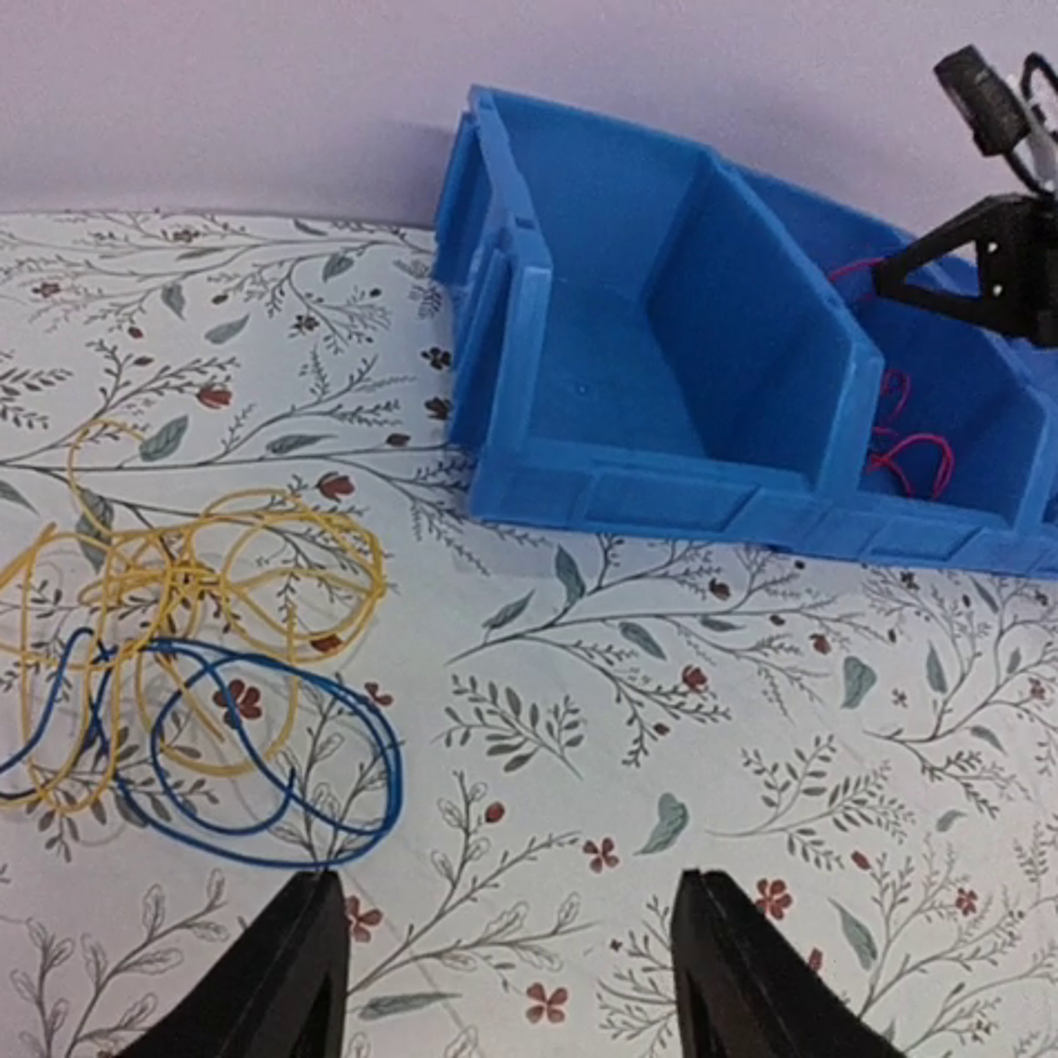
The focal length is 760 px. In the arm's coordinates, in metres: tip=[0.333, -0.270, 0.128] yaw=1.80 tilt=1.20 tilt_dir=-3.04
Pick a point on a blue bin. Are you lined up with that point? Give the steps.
Blue bin: pixel (672, 376)
Spot straight below the gripper: (373, 995)
Gap right in the picture: about 0.134 m
Gap up in the picture: about 0.321 m
Picture right, in the arm's axes = (cos(yaw), sin(yaw)) = (cos(1.80), sin(1.80)) = (-0.227, 0.974)
Picture up, in the arm's axes = (-sin(yaw), cos(yaw)) = (-0.974, -0.227)
Move = gap right * picture right + gap up * picture up = 0.134 * (-0.227, 0.974) + 0.321 * (-0.974, -0.227) = (-0.343, 0.058) m
Goal = tip + move = (0.333, -0.270) + (-0.343, 0.058) = (-0.010, -0.212) m
Distance to move = sqrt((-0.343)^2 + 0.058^2) = 0.348 m
Lined up (within 0.02 m)? 0.348 >= 0.02, so no
